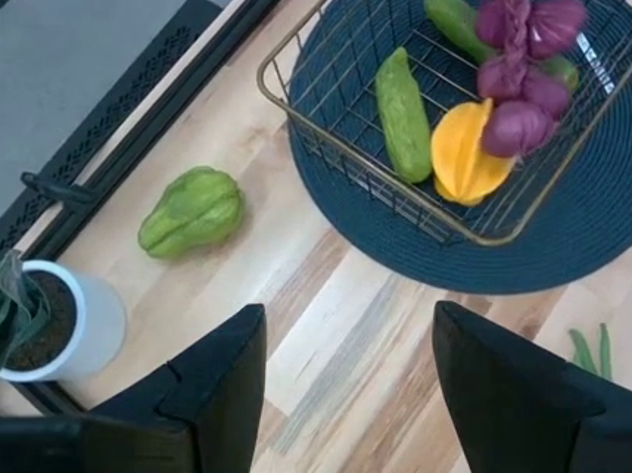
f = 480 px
Is the green fruit at [198, 215] too broad to fit between fingers with a 10 cm opening?
Answer:
nope
quick one: does the green cucumber at [453, 15] move right or left to get to the green fruit at [198, 215]?
Answer:
left
For moving the green cucumber at [453, 15] to the green fruit at [198, 215], state the direction in the image: up or down.
Answer:
down
